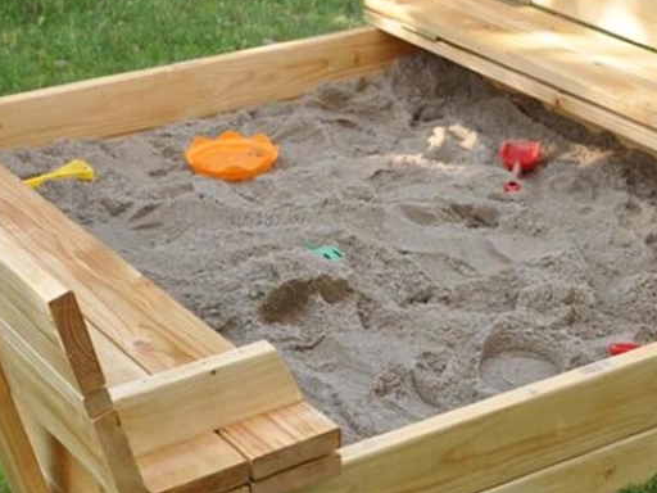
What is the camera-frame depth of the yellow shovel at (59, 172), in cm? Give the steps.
Edges: (23, 181), (95, 171)
Real span across the view ~ 19.4 cm
Span in the image = sqrt((95 - 23)**2 + (181 - 171)**2) = 73 px
Focal length ~ 1610 px
Distance from the camera = focal length * real span / span in the image = 1610 * 19.4 / 73 = 427.9 cm
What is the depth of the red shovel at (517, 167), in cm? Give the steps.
Edges: (517, 139), (517, 190)
Real span across the view ~ 14.2 cm
Span in the image = 190 - 139 = 51 px
Distance from the camera = focal length * real span / span in the image = 1610 * 14.2 / 51 = 448.3 cm
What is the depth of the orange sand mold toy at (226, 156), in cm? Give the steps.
Edges: (184, 156), (280, 156)
Real span across the view ~ 26.3 cm
Span in the image = 280 - 184 = 96 px
Distance from the camera = focal length * real span / span in the image = 1610 * 26.3 / 96 = 441.1 cm
